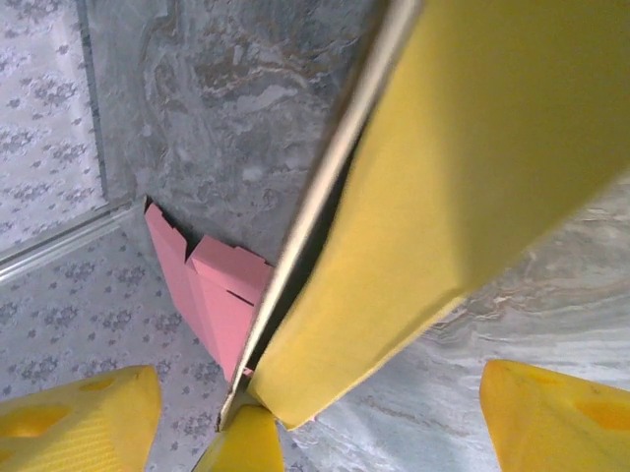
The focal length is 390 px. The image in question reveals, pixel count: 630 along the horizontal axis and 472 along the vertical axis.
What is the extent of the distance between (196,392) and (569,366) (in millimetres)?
611

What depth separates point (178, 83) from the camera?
0.34 meters

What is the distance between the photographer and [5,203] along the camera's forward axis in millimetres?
559

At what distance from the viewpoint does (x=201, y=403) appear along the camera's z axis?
66.7 centimetres

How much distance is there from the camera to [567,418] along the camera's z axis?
6.4 centimetres

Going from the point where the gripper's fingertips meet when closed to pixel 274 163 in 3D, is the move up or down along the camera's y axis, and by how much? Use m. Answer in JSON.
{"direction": "up", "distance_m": 0.093}

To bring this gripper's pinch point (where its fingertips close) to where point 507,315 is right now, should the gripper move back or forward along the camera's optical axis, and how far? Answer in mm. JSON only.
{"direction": "forward", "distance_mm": 135}

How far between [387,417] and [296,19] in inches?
14.31

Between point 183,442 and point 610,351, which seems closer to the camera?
point 610,351

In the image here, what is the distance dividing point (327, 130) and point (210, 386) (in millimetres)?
585

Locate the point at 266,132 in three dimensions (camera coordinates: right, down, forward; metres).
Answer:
(-0.038, -0.079, 0.292)

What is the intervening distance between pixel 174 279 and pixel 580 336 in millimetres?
491

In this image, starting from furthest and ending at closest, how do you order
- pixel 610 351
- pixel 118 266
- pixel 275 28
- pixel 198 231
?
pixel 118 266, pixel 198 231, pixel 275 28, pixel 610 351

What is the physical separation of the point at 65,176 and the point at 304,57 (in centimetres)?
53.4

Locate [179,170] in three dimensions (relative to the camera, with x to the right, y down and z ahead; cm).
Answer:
(-15.2, -7.3, 42.6)

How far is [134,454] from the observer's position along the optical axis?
8.2 cm

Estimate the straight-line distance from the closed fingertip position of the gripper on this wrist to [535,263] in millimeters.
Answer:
157

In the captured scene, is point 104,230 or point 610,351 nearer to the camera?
point 610,351

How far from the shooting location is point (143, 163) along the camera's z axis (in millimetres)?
485

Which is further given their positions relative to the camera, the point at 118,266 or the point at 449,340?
the point at 118,266

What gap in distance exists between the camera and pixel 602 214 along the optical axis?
167 millimetres

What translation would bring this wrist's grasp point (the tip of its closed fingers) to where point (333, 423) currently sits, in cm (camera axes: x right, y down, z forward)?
(2.1, 20.7, 40.2)

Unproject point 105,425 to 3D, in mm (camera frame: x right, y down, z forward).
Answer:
(-40, 36, 72)

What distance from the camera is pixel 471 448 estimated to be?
1.052ft

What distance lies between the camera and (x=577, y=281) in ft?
0.62

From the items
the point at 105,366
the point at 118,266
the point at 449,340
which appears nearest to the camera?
the point at 449,340

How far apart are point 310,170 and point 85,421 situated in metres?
0.23
